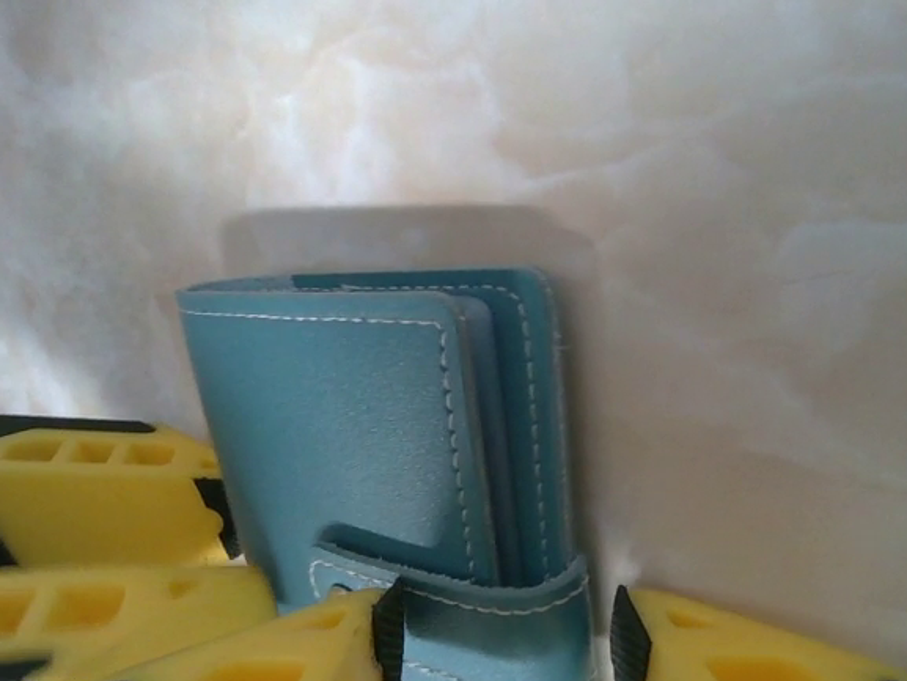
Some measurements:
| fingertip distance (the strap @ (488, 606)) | 0.6 cm |
